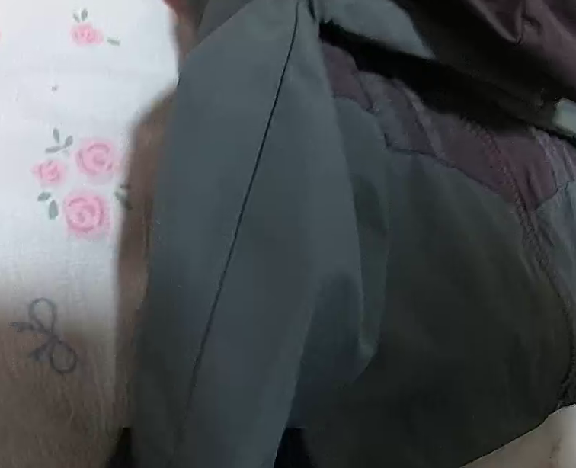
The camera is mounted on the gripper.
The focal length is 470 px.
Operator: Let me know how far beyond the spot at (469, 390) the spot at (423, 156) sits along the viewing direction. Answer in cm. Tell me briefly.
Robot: 2.3 centimetres more distance.
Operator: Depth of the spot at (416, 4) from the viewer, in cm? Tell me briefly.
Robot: Close to 16.2 centimetres.
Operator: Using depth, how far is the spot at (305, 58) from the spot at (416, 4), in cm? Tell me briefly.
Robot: About 8.4 centimetres, straight-line.
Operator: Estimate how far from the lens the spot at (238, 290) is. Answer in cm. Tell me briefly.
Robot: About 8.5 centimetres from the camera.
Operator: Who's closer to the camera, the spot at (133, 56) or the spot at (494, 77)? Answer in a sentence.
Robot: That would be the spot at (133, 56).
